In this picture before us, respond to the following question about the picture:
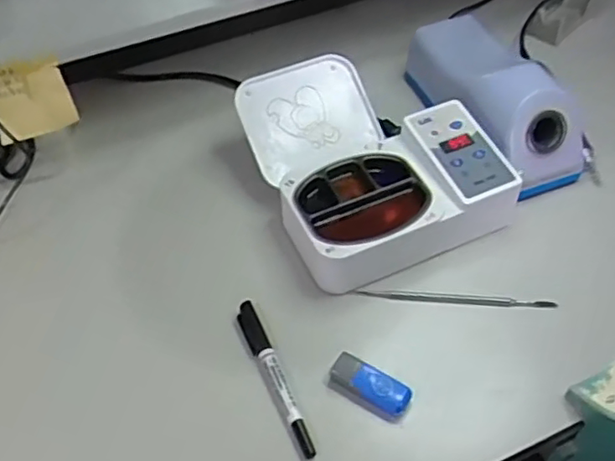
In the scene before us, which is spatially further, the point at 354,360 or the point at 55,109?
the point at 55,109

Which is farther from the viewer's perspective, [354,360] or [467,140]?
[467,140]

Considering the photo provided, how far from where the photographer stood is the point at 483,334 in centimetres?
51.4

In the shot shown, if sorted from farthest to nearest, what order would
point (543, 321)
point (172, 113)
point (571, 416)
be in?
point (172, 113) > point (543, 321) > point (571, 416)

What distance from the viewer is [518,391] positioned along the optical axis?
48.2cm

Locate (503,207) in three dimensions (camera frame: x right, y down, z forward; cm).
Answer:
(17.4, -2.1, 56.0)

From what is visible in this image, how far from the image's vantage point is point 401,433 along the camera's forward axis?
0.466 metres

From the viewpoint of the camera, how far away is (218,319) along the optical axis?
54.3 centimetres

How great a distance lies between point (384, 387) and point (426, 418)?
0.127 feet

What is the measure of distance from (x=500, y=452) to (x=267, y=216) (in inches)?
11.35

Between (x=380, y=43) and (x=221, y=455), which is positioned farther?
(x=380, y=43)

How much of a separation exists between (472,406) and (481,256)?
0.146m

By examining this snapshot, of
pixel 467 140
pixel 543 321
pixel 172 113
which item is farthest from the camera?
pixel 172 113

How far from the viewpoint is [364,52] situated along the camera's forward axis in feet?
3.056

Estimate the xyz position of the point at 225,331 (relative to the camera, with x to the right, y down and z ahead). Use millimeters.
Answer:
(-69, 85, 530)

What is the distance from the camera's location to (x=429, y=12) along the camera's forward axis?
0.929 metres

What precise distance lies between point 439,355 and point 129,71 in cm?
55.1

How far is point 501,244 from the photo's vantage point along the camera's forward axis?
0.576 meters

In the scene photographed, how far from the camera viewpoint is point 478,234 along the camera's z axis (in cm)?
57.2

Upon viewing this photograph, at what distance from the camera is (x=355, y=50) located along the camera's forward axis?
92.6cm

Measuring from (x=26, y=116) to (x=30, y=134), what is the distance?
0.021 m

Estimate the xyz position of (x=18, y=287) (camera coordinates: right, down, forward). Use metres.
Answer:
(-0.266, 0.052, 0.580)

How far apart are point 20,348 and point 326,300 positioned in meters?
0.272
